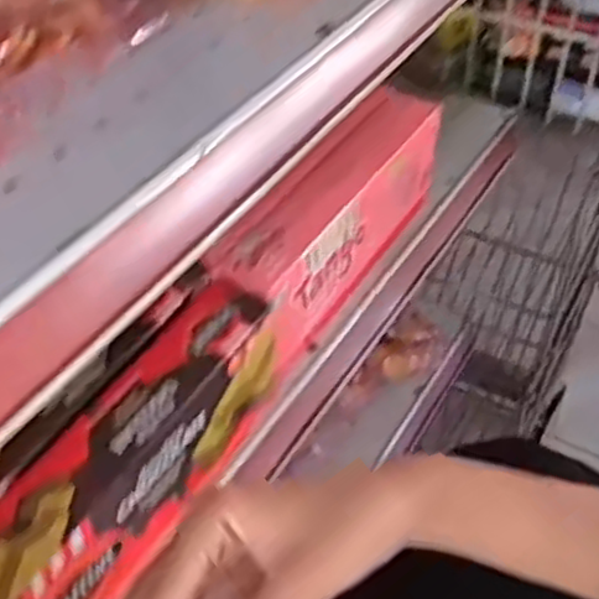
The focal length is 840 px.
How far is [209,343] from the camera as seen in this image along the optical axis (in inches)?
16.02

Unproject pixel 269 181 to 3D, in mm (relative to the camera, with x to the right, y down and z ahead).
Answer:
(-12, -49, 358)

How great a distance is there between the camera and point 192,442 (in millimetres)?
394

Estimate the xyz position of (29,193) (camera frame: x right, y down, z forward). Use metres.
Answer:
(-0.094, -0.036, 0.299)

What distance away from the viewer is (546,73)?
2.419ft

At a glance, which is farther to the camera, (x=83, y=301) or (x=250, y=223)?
(x=250, y=223)

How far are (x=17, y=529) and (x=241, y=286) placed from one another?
0.167 m

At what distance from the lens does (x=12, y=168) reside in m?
0.302

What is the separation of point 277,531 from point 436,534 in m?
0.078

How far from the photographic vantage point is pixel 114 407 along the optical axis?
37.6 cm

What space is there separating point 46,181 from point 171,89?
77 millimetres

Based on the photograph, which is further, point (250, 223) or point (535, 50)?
point (535, 50)

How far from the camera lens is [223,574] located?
31.0 centimetres

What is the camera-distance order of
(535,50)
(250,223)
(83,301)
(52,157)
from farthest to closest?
(535,50) > (250,223) > (52,157) > (83,301)

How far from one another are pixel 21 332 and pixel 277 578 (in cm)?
13.5

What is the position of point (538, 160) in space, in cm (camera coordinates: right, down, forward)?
(22.9, -13.1, 80.4)

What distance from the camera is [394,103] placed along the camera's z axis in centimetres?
55.0

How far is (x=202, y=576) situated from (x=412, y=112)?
36.1 cm

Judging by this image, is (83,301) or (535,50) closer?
(83,301)

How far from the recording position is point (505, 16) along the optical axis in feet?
2.353

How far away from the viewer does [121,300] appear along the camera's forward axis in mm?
288

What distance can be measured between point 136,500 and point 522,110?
55.4 cm

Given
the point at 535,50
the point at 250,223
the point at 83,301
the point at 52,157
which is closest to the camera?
the point at 83,301
